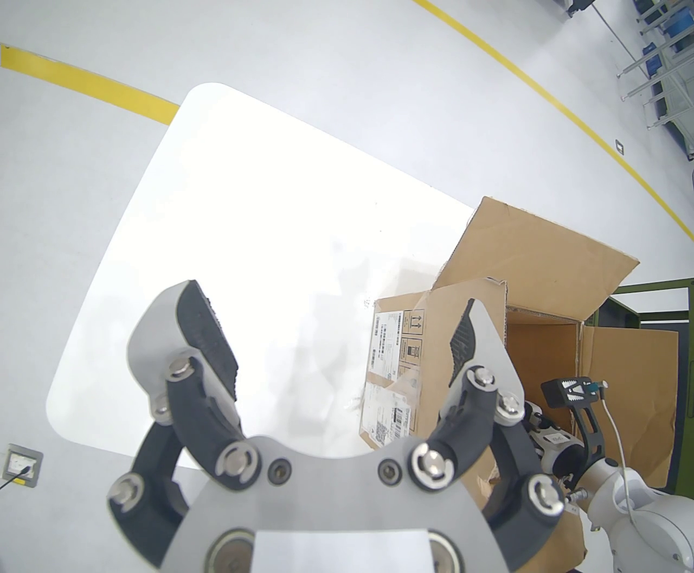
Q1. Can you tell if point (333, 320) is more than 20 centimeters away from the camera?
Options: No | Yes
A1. Yes

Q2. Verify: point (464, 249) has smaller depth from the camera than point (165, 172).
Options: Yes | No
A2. Yes

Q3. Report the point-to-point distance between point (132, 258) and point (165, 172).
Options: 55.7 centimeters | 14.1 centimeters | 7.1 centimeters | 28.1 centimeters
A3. 14.1 centimeters

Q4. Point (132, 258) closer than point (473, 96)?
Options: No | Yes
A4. Yes

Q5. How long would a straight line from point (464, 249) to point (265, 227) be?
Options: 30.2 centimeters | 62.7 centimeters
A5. 30.2 centimeters

